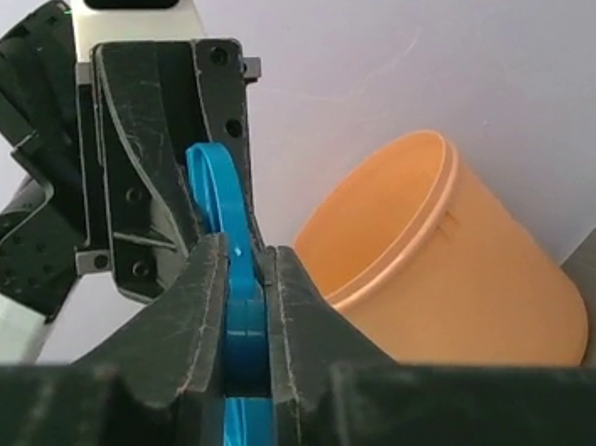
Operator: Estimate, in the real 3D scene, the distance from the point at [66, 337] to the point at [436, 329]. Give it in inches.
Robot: ~17.1 inches
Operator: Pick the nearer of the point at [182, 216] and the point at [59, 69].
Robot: The point at [182, 216]
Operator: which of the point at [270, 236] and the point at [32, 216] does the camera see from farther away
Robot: The point at [270, 236]
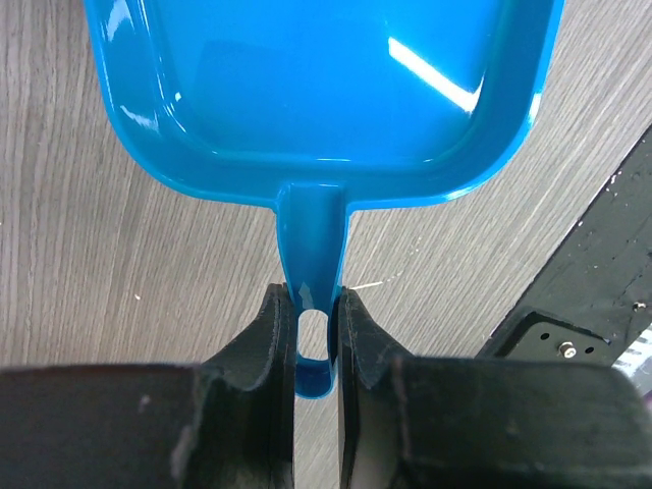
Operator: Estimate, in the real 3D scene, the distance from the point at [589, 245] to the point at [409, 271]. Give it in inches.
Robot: ~4.3 inches
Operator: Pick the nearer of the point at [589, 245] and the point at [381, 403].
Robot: The point at [381, 403]
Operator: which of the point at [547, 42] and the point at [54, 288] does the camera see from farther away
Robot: The point at [54, 288]
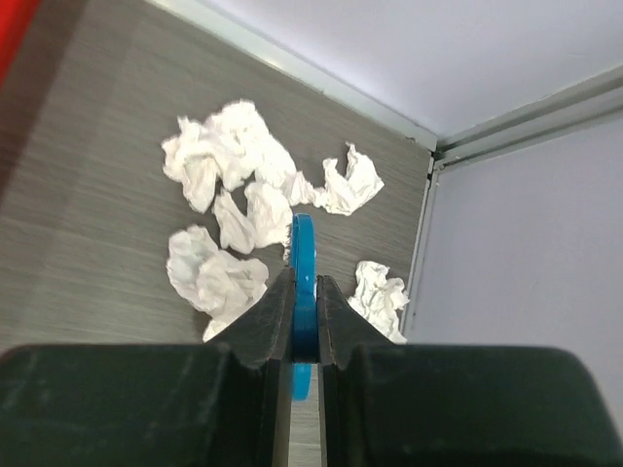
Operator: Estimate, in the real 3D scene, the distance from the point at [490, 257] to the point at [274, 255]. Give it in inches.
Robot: ~8.4 inches
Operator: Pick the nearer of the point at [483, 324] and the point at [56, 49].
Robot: The point at [56, 49]
